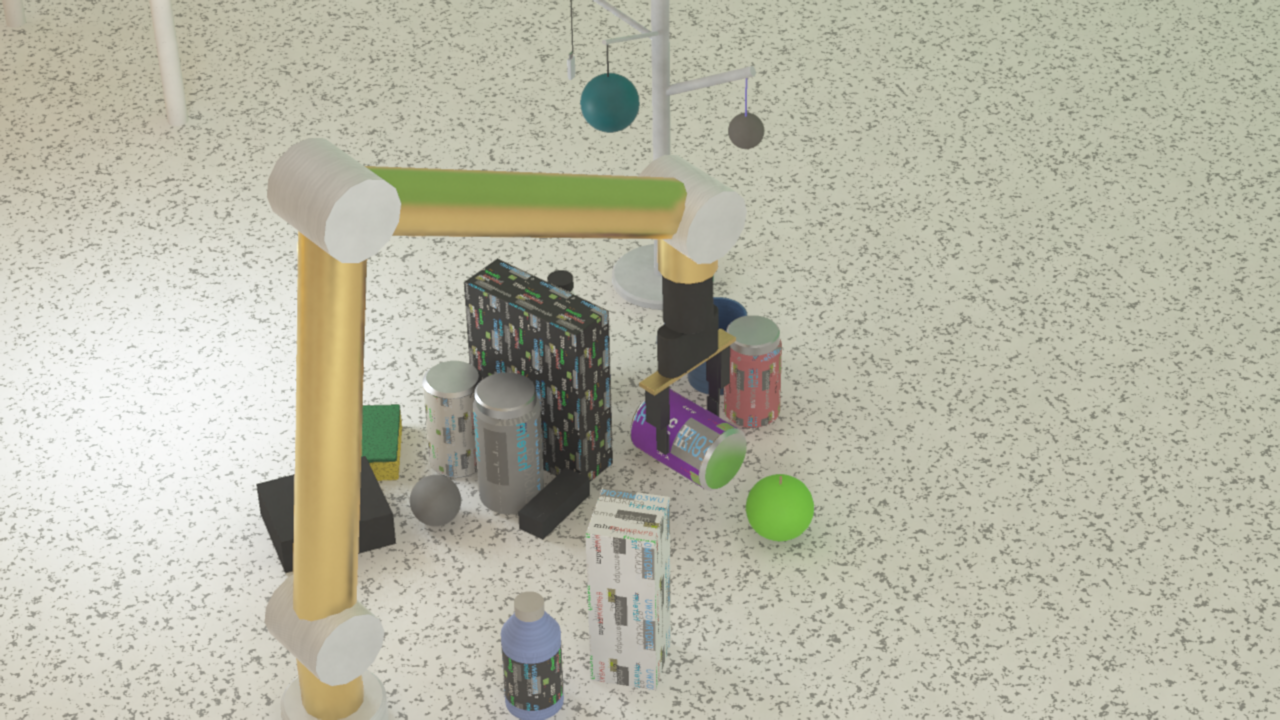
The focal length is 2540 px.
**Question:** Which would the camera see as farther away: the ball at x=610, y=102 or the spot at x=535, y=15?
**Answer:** the spot at x=535, y=15

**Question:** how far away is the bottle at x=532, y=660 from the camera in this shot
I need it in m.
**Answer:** 2.51 meters

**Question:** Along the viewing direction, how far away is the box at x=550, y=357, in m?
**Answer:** 2.75 meters

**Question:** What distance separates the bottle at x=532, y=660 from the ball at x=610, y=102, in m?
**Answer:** 0.65 meters

